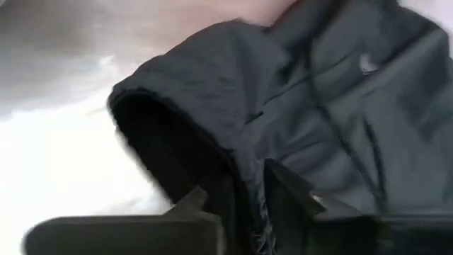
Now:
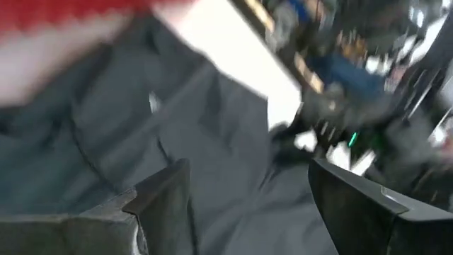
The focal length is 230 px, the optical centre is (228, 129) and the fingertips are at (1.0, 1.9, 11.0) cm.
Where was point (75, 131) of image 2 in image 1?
[309, 70]
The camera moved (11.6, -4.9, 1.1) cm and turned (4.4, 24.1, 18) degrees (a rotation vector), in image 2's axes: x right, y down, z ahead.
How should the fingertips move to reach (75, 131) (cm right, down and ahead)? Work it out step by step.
In image 1: (309, 70)
Lens distortion: small
With the camera's turn undone = (309, 70) rotated by (-4.4, -24.1, -18) degrees = (192, 84)
Shift in x = 192 - 75 = 117 px
Pixels from centre = 192 - 228 = -36 px
Depth = (focal length × move right - pixels from centre × move ahead) / shift = (230 × 11.6 - (-36) × 1.1) / 117 = (2668 - (-39.6)) / 117 = 2707.6 / 117 = 23.1 cm
Right of the camera ≈ -15.5 cm
Down from the camera ≈ 0.2 cm
From the fingertips = (right, down, depth) - fingertips = (-15.5, 0.2, 23.1) - (1.0, 1.9, 11.0) = (-16.5, -1.7, 12.1) cm
Between the fingers? no
